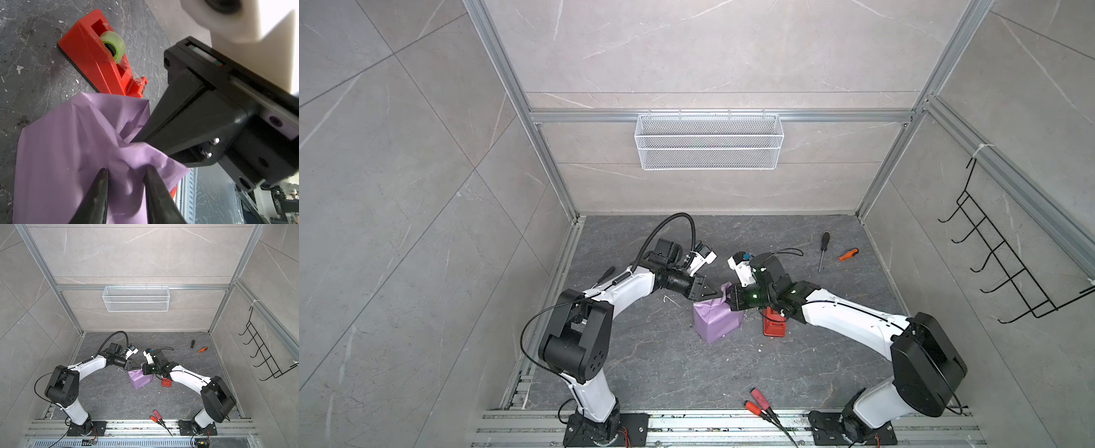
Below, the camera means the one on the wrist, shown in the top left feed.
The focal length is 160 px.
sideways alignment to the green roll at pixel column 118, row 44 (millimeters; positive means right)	-11
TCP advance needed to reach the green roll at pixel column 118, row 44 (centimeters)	18
